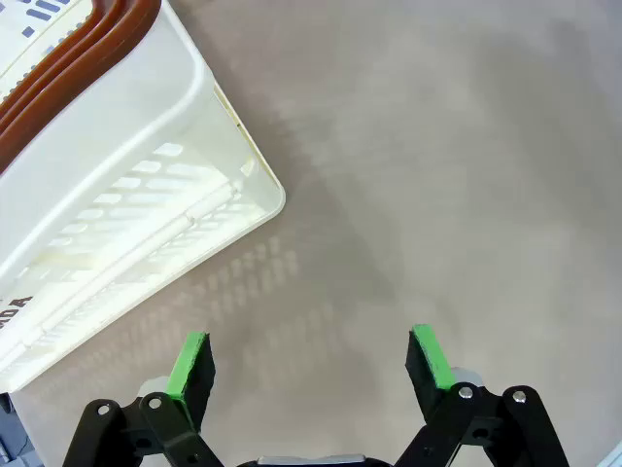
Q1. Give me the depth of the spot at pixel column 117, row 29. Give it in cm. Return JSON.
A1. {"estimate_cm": 6.0}

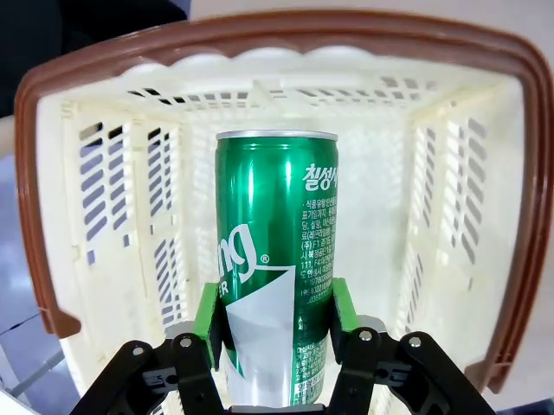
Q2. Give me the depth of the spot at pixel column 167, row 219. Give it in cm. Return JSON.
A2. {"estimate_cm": 29.7}

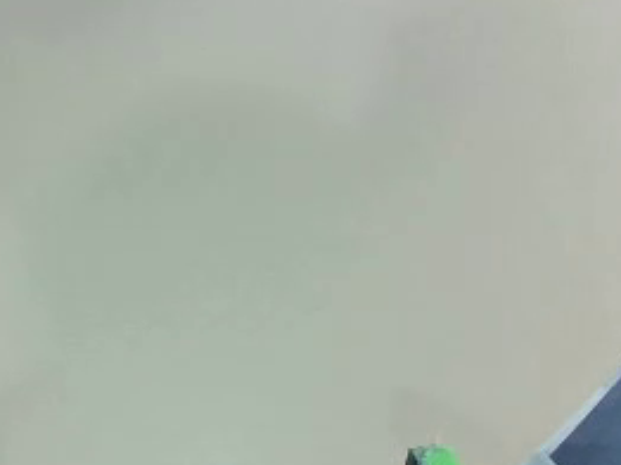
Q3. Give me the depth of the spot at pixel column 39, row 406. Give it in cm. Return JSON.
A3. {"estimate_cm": 26.3}

